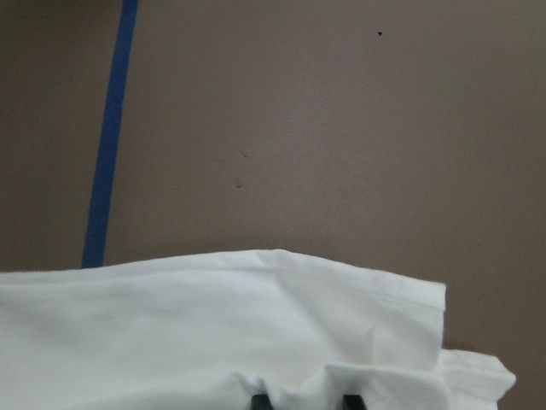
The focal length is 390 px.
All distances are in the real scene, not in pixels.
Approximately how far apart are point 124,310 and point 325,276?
3.78 inches

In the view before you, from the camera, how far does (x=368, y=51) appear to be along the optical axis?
299mm

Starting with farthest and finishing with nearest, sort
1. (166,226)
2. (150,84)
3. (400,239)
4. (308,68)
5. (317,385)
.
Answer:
(308,68), (150,84), (400,239), (166,226), (317,385)

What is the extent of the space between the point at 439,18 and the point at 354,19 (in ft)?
0.258

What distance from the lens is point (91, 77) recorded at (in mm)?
247

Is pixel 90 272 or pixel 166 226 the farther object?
pixel 166 226

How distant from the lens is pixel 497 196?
0.849ft

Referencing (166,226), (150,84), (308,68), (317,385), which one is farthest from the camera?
(308,68)

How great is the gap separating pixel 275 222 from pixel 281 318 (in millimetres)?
57

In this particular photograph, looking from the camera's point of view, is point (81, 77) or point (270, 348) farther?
point (81, 77)

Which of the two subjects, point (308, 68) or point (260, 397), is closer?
point (260, 397)

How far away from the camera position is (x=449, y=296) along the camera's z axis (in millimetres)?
221

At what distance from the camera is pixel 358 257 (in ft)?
0.731

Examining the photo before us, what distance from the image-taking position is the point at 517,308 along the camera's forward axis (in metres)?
0.225

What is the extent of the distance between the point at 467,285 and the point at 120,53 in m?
0.260

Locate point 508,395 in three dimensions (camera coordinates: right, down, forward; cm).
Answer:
(12.1, 9.8, 20.2)

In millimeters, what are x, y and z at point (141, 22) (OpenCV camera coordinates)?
(-92, -126, 274)

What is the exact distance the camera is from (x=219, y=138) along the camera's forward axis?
243 mm

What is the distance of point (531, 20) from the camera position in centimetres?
35.3

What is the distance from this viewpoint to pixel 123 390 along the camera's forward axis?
165 millimetres

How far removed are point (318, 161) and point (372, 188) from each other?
1.47 inches

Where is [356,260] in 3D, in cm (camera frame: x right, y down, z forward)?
(4.6, 3.2, 22.1)

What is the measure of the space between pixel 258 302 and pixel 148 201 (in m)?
0.084
